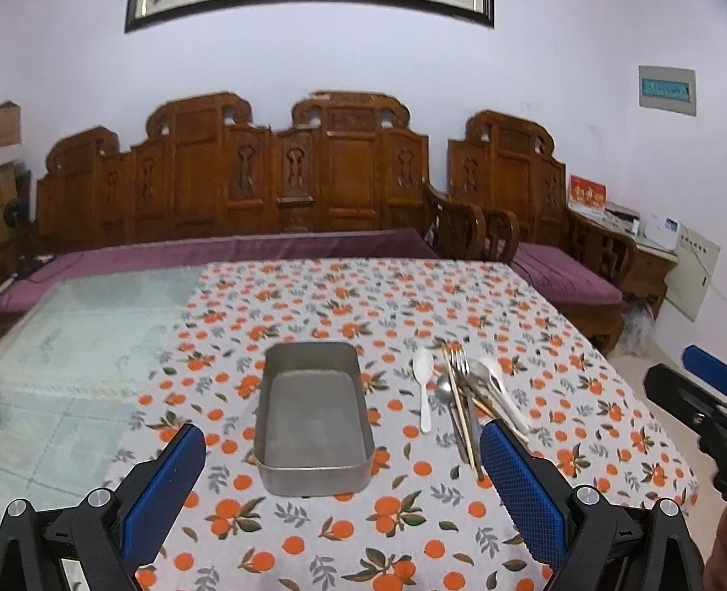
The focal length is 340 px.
Give me the depth of the carved wooden sofa located at (x=255, y=197). In inches, please. Number only.

55.2

Give me the depth of the empty grey metal tray located at (x=313, y=415). In inches, please. Number only.

16.0

Give me the depth of the spot at pixel (x=584, y=480). In inches, please. Number only.

12.4

Give me the depth of the orange-patterned tablecloth located at (x=343, y=550). In inches, please. Number only.

9.9

